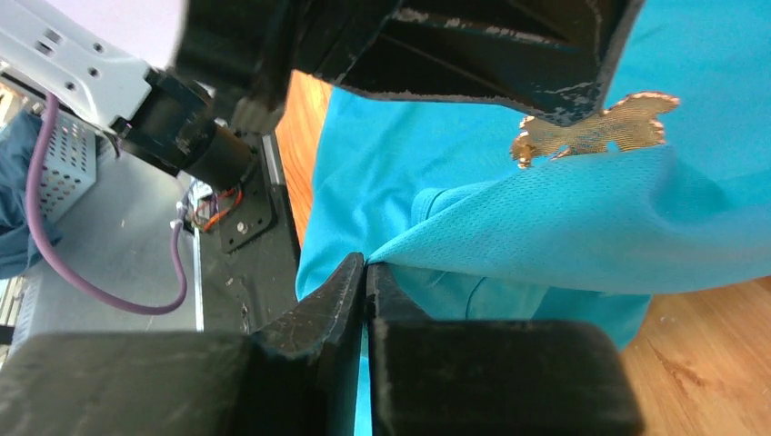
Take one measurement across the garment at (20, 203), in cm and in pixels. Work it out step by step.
True span ≈ 24.7 cm
Edges: (20, 112), (20, 272)
Span in pixels = 272 - 112 = 160 px
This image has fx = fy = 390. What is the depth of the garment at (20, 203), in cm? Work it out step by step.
Distance = focal length · true span / span in pixels = 390 · 24.7 / 160 = 60.2 cm
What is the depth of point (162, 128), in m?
0.339
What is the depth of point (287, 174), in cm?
41.6
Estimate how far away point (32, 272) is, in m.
0.623
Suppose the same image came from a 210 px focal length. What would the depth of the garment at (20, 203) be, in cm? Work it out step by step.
Distance = focal length · true span / span in pixels = 210 · 24.7 / 160 = 32.4 cm
